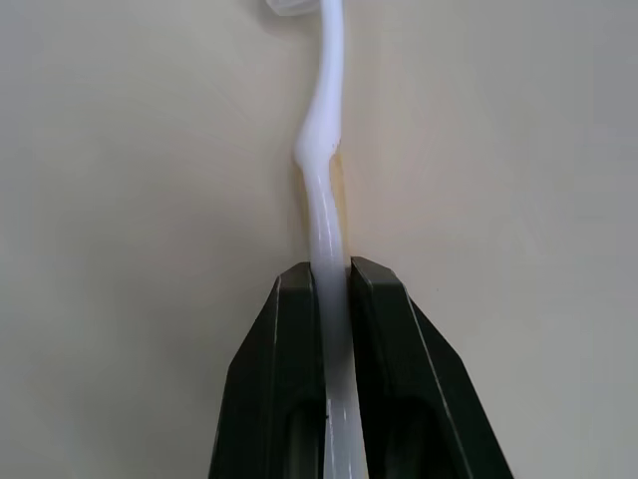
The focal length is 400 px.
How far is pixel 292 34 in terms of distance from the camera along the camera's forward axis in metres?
0.106

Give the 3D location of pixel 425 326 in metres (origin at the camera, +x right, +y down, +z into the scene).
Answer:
(0.019, 0.015, 0.067)

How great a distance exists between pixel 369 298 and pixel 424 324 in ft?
0.034

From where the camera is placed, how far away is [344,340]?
0.084 metres

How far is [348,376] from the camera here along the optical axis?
8.4 cm

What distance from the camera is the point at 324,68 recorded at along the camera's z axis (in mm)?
100

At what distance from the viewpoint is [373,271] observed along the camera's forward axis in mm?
78

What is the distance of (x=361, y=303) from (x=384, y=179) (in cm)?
4.3

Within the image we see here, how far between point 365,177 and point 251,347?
57mm

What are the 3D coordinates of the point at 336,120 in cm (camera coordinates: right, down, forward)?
(0.6, -2.9, 9.8)

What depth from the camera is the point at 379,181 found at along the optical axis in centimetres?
10.4

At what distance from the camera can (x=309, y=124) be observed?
0.311 feet

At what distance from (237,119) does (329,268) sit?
0.050 m

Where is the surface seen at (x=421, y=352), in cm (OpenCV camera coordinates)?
(1.7, 1.8, 6.2)

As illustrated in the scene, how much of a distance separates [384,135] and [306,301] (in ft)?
0.181

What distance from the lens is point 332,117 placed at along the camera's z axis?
9.6 centimetres

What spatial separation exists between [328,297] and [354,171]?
0.037 metres

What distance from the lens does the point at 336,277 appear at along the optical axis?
0.087 m
